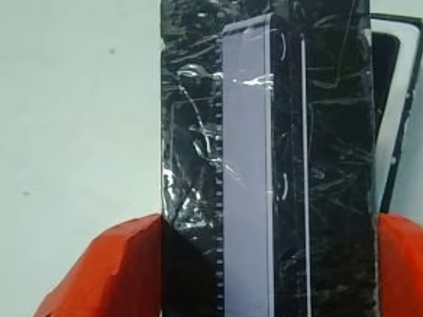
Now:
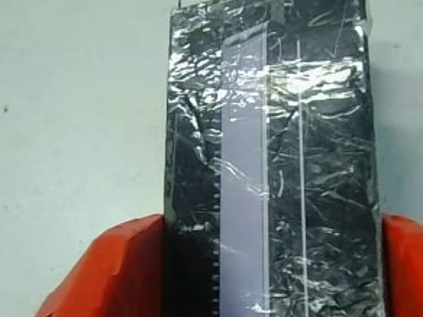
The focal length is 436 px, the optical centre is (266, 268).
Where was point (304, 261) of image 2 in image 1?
moved
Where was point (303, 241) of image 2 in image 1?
moved
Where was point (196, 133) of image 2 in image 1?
moved
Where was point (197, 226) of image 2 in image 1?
moved
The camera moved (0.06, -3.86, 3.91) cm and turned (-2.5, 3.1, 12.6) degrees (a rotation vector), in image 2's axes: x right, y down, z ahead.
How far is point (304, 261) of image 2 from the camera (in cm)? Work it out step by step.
Match in image 1: it moved, so can't triangulate
Depth ≈ 10.9 cm
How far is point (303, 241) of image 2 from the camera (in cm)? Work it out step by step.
Match in image 1: it moved, so can't triangulate
Depth ≈ 11.0 cm
